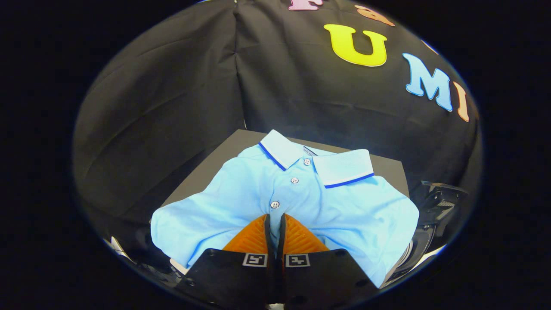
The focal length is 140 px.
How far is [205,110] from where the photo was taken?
0.561 meters

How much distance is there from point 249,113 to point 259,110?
0.061m

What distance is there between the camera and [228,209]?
0.545ft

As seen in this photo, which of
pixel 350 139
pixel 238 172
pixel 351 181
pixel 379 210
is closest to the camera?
pixel 379 210

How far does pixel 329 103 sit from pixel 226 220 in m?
0.706

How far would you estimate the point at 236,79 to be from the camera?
0.572 metres

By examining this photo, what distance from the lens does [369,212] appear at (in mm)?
150

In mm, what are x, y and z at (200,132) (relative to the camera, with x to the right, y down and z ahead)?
(-384, -159, 595)

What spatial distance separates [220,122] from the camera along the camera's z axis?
0.646 meters

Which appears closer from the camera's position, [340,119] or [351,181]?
[351,181]

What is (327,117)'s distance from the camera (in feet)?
2.238

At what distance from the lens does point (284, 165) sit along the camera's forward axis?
0.227m

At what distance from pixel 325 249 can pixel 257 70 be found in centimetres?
76.9

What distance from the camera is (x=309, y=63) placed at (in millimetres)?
502

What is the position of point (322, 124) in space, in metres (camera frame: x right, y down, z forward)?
(0.230, -0.228, 0.716)

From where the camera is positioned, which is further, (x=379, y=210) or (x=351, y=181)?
(x=351, y=181)

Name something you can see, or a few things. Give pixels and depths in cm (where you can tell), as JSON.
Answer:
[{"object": "dark grey board", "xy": [224, 150], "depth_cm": 29.6}, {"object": "light blue polo shirt", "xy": [241, 202], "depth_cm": 17.8}, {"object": "washing machine", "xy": [434, 211]}]

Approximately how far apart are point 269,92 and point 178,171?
656mm
